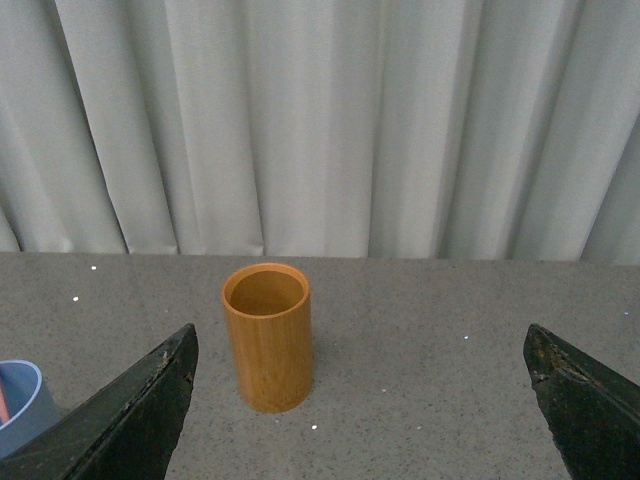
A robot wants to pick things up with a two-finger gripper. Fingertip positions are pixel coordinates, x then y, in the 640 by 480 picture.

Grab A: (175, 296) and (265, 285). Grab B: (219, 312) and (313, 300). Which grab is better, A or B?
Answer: B

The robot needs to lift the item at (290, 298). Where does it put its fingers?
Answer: [[219, 313], [314, 303]]

